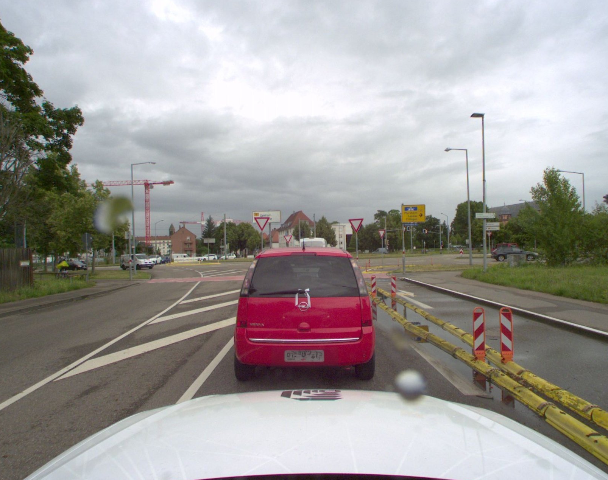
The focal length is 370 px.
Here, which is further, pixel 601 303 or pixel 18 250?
pixel 18 250

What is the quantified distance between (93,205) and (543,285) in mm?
35435

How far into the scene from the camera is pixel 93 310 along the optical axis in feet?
37.2

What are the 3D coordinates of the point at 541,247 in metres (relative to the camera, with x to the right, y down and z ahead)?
(14.30, 0.44, 22.00)

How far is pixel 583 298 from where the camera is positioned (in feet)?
31.6

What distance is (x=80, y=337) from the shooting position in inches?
286

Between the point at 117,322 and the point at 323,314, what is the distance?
6.69m

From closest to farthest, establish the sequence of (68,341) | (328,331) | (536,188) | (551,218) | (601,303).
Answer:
1. (328,331)
2. (68,341)
3. (601,303)
4. (551,218)
5. (536,188)

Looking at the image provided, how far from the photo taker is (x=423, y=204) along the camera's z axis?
23.4m

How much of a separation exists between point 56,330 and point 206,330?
370 centimetres

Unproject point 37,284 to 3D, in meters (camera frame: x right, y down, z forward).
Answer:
(-14.14, 2.36, 19.55)

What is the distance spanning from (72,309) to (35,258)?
23.0ft

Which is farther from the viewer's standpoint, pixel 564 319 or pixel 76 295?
pixel 76 295

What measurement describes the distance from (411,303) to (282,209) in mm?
14987

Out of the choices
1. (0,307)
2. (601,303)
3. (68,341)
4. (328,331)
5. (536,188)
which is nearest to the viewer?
(328,331)

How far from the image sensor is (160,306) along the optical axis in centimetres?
1149

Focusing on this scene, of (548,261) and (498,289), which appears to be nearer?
(498,289)

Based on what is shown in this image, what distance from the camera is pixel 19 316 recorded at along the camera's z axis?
11.0m

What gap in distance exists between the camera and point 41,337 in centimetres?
753

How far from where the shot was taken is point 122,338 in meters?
7.10

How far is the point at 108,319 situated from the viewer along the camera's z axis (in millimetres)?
9421

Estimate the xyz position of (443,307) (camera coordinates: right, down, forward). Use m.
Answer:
(3.79, 1.81, 9.89)

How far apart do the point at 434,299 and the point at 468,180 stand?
863 inches
